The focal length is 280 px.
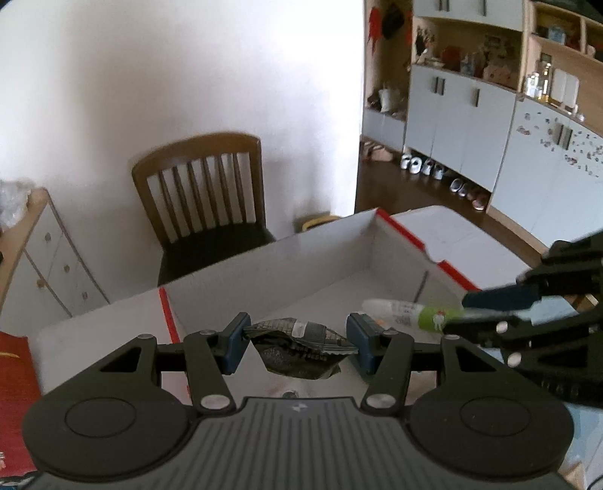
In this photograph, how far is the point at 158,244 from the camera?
1034 millimetres

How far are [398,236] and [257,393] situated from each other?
245mm

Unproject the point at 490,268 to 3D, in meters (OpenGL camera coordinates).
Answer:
(0.334, -0.032, -0.406)

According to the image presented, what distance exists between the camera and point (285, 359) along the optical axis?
0.131m

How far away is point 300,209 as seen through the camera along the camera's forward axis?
4.236ft

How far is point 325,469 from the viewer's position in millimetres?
39

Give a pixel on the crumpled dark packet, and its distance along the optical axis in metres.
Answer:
[301,348], 0.127 metres

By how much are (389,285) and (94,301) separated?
1053 millimetres

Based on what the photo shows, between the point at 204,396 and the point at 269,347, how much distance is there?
7.1 cm

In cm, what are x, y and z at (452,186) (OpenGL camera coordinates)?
(130.2, 53.2, -207.0)

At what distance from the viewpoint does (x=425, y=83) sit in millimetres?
1854

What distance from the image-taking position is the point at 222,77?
30.96 inches

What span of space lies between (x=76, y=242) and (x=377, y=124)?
2.710 meters

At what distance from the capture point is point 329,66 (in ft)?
2.999

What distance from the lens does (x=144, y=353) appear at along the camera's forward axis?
0.265 feet

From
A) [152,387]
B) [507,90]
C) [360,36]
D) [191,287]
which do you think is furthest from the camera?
[507,90]

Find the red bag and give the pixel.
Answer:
[15, 395]

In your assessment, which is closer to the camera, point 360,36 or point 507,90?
point 360,36

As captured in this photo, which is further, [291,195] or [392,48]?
[392,48]
